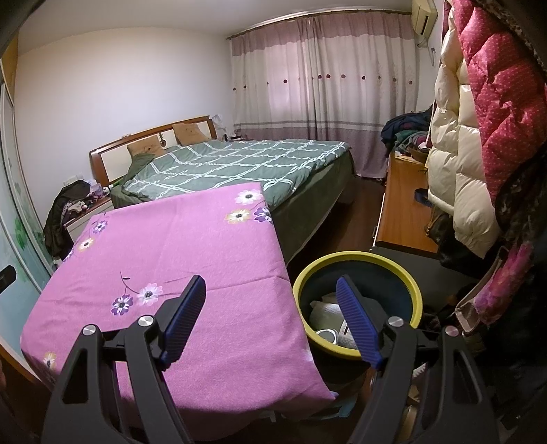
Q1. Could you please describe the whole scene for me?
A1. This is a bedroom with a large bed against a pale wall and long curtains hanging at the far end. In front of the bed is a flat surface covered in a pink cloth with flowers, and beside it is a round container with a yellow rim. Puffy jackets hang on the right, and dark gripper fingers show at the bottom.

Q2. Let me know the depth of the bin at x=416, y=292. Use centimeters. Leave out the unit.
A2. 29.9

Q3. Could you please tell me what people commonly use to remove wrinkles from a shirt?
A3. A clothes iron.

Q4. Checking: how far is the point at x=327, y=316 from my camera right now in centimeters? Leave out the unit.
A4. 39.6

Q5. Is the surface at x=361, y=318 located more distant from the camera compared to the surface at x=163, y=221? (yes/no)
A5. no

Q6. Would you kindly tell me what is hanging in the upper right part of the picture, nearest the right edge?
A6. It is a quilted, puffy red-pink jacket.

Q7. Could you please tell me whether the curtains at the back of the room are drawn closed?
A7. Yes, they are closed.

